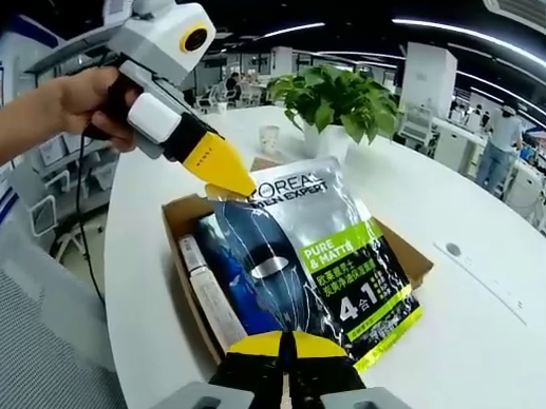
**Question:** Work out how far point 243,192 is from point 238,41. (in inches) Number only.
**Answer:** 275.8

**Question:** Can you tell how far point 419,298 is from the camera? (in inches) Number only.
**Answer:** 10.2

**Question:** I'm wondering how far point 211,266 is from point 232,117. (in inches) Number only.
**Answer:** 47.9

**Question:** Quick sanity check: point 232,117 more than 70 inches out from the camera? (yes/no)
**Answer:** no

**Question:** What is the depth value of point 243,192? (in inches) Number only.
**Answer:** 5.6

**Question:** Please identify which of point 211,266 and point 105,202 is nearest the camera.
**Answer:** point 211,266

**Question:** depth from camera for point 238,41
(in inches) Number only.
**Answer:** 203.1

